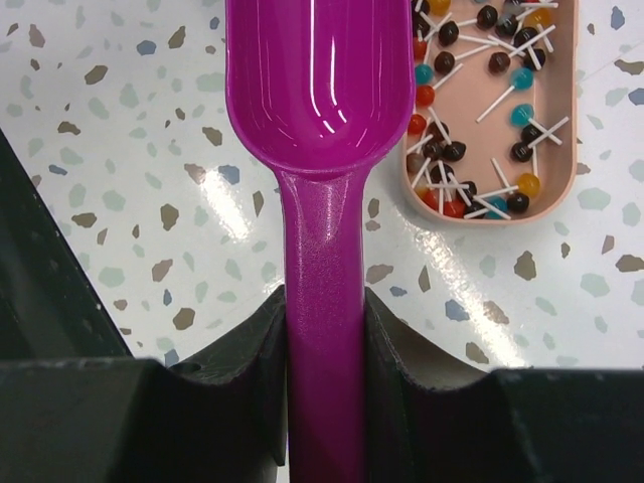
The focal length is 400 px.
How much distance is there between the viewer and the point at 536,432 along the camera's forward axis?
0.100 ft

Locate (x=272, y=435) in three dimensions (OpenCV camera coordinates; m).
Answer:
(-0.013, 0.041, 0.086)

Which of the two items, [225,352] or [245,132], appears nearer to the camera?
[225,352]

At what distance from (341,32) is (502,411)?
0.139 m

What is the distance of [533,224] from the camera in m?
0.271

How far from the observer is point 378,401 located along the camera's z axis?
82 mm

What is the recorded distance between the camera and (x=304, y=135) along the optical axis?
13.2 cm

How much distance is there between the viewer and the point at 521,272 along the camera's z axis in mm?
271

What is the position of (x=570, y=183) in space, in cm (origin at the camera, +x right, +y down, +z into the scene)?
(13.9, -3.7, 22.8)

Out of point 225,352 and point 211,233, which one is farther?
point 211,233

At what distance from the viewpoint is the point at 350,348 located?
0.109 metres

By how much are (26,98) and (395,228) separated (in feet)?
1.016

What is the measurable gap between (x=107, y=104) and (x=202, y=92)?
7.8 centimetres

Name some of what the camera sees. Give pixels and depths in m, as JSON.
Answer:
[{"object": "purple scoop", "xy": [322, 81], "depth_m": 0.139}, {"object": "tray", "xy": [564, 151], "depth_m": 0.238}]

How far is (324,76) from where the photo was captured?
0.139m

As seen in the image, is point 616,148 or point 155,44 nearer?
point 616,148

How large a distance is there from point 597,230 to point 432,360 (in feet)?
0.816

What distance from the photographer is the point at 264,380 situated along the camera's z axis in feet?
0.246
